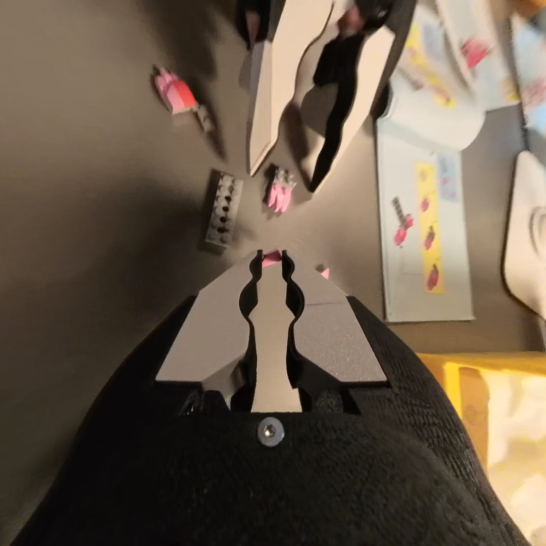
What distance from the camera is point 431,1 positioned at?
0.293m

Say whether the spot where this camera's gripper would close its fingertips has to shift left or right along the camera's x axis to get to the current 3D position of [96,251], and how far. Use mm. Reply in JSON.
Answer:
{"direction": "left", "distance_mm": 101}

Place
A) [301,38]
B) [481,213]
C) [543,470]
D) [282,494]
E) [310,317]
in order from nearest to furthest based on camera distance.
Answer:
[282,494]
[310,317]
[301,38]
[543,470]
[481,213]

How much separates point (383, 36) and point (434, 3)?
0.962 feet

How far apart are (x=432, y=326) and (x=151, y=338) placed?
249mm

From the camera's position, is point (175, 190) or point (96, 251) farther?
point (175, 190)

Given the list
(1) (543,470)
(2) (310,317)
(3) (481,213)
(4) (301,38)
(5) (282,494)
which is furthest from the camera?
(3) (481,213)

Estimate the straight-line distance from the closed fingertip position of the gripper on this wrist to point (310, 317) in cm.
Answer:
7.6

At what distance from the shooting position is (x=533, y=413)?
0.159 metres

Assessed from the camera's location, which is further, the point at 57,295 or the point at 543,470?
the point at 543,470

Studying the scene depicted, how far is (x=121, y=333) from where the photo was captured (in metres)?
0.131

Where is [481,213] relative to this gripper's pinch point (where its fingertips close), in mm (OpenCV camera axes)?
(254, -59, 125)

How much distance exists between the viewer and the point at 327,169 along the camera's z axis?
17.1 centimetres

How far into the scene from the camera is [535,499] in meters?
0.139

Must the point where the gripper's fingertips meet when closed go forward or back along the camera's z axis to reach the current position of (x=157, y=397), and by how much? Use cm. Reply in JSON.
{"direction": "back", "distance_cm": 9.3}

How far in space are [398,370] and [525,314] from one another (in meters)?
0.359

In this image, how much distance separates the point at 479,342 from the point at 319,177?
9.83 inches

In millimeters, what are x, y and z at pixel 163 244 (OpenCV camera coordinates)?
(-69, -18, 145)

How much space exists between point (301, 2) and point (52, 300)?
19.4 centimetres

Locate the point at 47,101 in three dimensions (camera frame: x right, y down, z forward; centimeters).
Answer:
(-12.9, -9.8, 13.1)

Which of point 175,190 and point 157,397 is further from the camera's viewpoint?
point 175,190

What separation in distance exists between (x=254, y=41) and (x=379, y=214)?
0.160 metres

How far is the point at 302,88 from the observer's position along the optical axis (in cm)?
20.2

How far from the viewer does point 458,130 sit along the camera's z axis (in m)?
0.247

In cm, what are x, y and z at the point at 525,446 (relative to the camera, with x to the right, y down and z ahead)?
(17.1, 11.8, 15.5)

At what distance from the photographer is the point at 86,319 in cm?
12.6

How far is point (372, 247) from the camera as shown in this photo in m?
0.208
